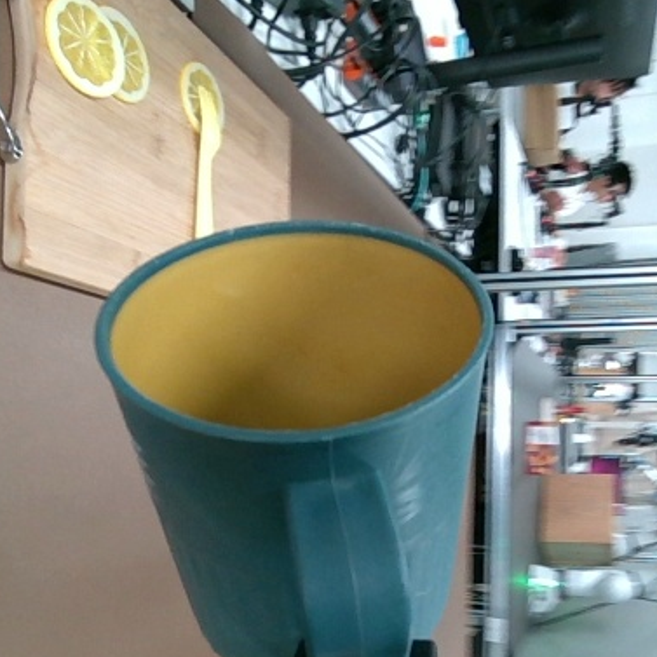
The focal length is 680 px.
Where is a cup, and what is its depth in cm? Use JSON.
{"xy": [291, 366], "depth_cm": 18.1}
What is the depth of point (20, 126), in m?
0.393
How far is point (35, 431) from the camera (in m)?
0.420
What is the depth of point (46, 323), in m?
0.428
